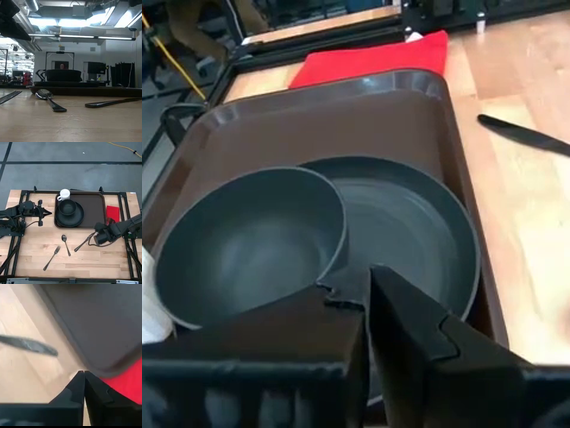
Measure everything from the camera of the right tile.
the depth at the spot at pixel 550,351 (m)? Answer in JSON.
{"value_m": 0.265}
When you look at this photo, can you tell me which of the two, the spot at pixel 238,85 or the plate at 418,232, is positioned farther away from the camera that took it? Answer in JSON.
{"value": "spot at pixel 238,85"}
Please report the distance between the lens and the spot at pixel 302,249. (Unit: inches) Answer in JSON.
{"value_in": 13.1}
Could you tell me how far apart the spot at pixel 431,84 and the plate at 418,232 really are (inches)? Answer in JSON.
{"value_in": 9.4}
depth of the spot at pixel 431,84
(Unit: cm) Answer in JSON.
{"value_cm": 49.4}
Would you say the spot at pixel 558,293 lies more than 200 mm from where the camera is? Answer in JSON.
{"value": true}
